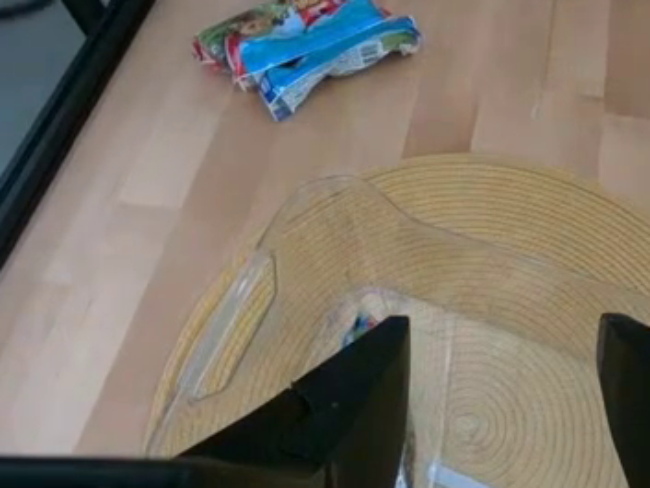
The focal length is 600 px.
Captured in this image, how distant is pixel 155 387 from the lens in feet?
1.234

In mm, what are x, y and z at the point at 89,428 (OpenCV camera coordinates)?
(-132, 106, 371)

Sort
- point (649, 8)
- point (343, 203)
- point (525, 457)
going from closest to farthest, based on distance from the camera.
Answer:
point (525, 457) → point (343, 203) → point (649, 8)

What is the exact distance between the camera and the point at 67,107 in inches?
18.75

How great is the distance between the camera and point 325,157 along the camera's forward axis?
440 millimetres

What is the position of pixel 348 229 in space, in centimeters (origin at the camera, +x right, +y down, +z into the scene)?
(1.8, -1.0, 40.5)

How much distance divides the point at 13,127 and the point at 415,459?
1.700 m

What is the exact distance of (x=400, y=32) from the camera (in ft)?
1.490

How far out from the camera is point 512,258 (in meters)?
0.377

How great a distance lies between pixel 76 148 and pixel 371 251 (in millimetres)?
238

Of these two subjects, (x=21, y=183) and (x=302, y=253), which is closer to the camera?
(x=302, y=253)

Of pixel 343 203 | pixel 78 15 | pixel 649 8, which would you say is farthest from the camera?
pixel 78 15

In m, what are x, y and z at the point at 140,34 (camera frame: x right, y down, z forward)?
(-0.149, -0.174, 0.525)

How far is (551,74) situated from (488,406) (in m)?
0.268

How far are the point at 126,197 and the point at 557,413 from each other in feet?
1.057

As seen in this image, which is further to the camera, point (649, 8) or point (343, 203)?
point (649, 8)

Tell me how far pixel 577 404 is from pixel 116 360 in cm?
27.7

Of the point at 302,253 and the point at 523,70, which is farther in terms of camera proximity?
the point at 523,70

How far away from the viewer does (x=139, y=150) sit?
46.7cm

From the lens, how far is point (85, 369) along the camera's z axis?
39.0cm

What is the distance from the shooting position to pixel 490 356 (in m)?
0.349

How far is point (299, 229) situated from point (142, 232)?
10.7 cm

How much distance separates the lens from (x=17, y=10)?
1.958m
